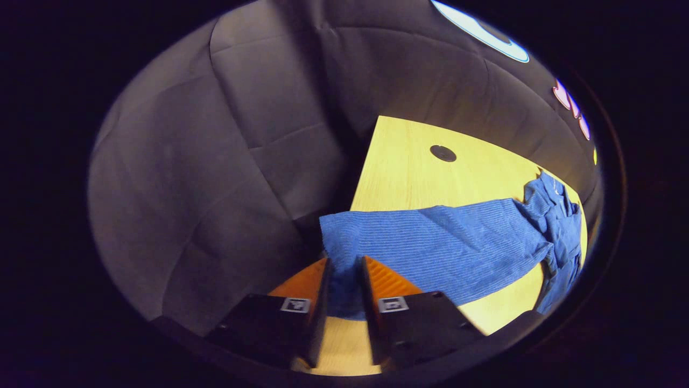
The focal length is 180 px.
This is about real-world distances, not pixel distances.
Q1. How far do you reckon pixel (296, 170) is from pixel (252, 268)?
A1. 35.8 centimetres

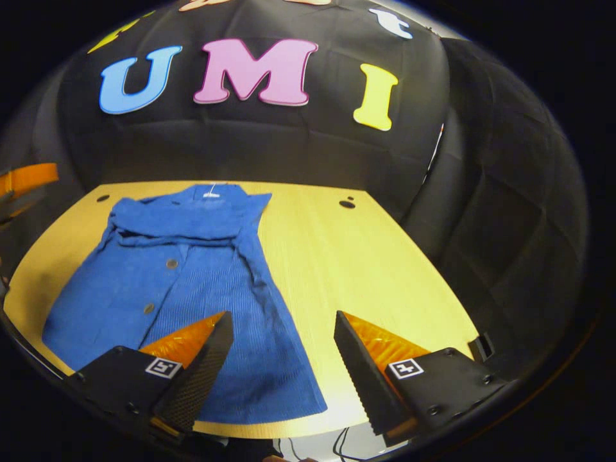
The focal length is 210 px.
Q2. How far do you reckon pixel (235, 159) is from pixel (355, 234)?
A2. 46.0 centimetres

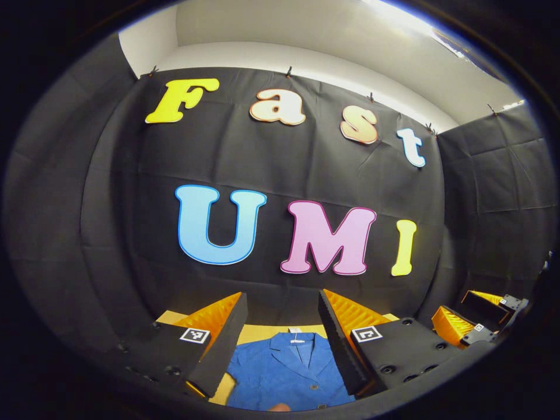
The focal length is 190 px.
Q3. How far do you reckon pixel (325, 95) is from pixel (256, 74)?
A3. 37.1 centimetres

